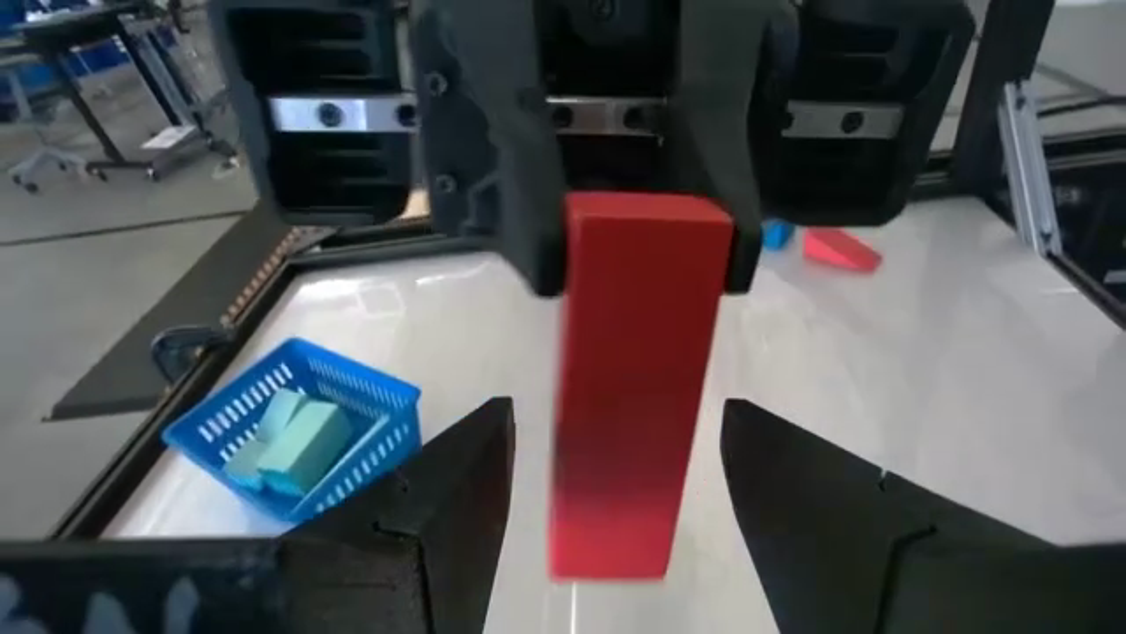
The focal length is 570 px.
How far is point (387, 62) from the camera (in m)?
0.140
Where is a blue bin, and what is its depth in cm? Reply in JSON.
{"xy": [303, 368], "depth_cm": 45.6}
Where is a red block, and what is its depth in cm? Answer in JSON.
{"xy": [646, 238], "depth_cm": 8.4}
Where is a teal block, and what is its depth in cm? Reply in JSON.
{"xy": [307, 448], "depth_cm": 39.2}
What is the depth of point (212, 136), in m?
3.859
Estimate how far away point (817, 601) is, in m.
0.073
